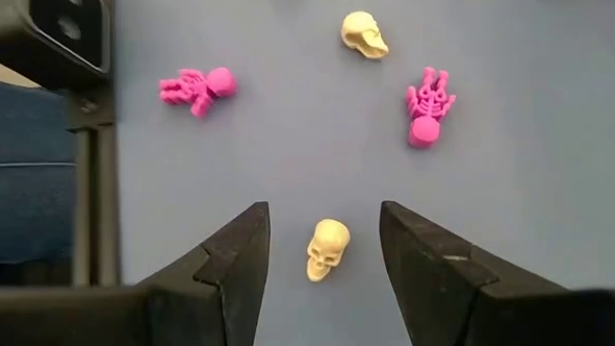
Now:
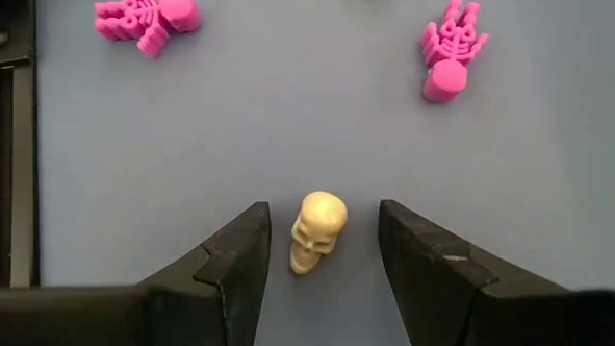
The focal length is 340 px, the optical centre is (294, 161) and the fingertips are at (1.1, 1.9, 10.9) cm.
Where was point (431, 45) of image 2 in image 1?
[412, 104]
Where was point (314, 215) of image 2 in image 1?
[324, 237]
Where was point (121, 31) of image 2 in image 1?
[179, 100]
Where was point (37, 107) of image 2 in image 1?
[117, 155]
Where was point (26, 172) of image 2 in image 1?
[110, 200]
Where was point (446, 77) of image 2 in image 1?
[423, 130]
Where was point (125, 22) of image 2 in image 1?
[181, 94]
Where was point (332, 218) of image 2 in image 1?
[338, 238]
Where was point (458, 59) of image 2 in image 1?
[432, 116]
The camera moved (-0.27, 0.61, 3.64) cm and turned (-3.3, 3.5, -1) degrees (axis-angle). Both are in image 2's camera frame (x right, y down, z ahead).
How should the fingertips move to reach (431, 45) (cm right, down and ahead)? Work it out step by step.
In image 1: (412, 104)
Lens distortion: small
With the camera's turn undone = (412, 104) rotated by (3.3, -3.5, 1) degrees = (391, 87)
Disparity in y = 87 − 45 = 42 px
Pixels from centre = 87 − 161 = -74 px
Depth = (focal length × move down − pixels from centre × move ahead) / disparity = (340 × 0.61 − (-74) × 3.64) / 42 = (207.4 − (-269.36)) / 42 = 476.76 / 42 = 11.4 cm
Right of the camera = (x − centre x) × depth / focal length = (431 − 294) × 11.4 / 340 = 4.6 cm
Down from the camera = (y − centre y) × depth / focal length = (45 − 161) × 11.4 / 340 = -3.9 cm
Offset = (right, down, depth) − fingertips = (4.6, -3.9, 11.4) − (1.1, 1.9, 10.9) = (3.5, -5.8, 0.5) cm
If I closed now, would that point be between the fingertips? no
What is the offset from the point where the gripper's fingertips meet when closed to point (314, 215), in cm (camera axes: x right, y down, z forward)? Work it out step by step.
In image 1: (324, 237)
Lens distortion: small
With the camera's turn undone = (324, 237) rotated by (3.3, -3.5, 1) degrees = (302, 217)
Disparity in x = 302 − 314 = -12 px
Pixels from centre = 302 − 294 = 8 px
Depth = (focal length × move right − pixels from centre × move ahead) / disparity = (340 × (-0.27) − 8 × 3.64) / (-12) = (-91.8 − 29.12) / (-12) = -120.92 / (-12) = 10.1 cm
Right of the camera = (x − centre x) × depth / focal length = (314 − 294) × 10.1 / 340 = 0.6 cm
Down from the camera = (y − centre y) × depth / focal length = (215 − 161) × 10.1 / 340 = 1.6 cm
Offset = (right, down, depth) − fingertips = (0.6, 1.6, 10.1) − (1.1, 1.9, 10.9) = (-0.5, -0.3, -0.8) cm
If I closed now, would that point be between the fingertips? yes
